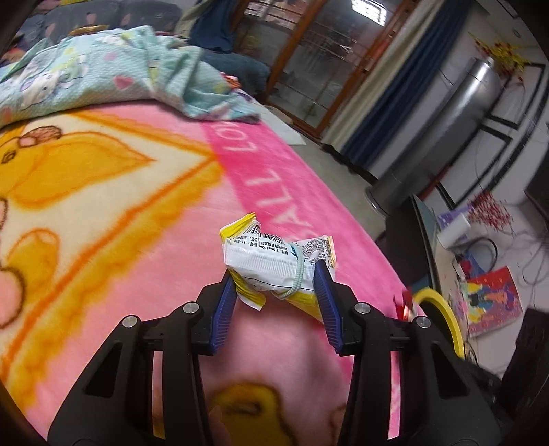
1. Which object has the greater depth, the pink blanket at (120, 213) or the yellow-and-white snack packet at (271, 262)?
The farther one is the pink blanket.
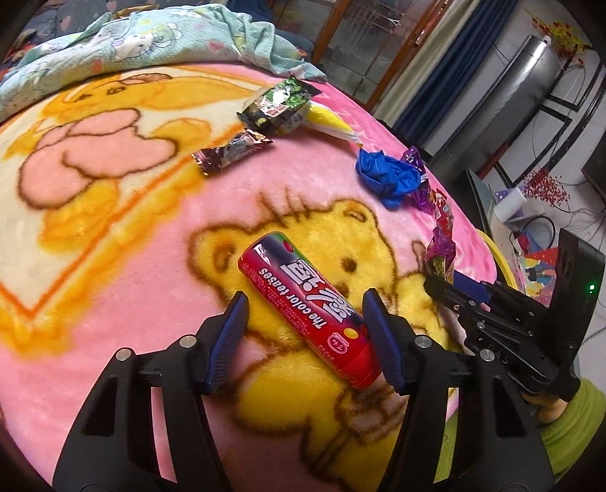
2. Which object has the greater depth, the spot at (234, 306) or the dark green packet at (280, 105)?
The farther one is the dark green packet at (280, 105).
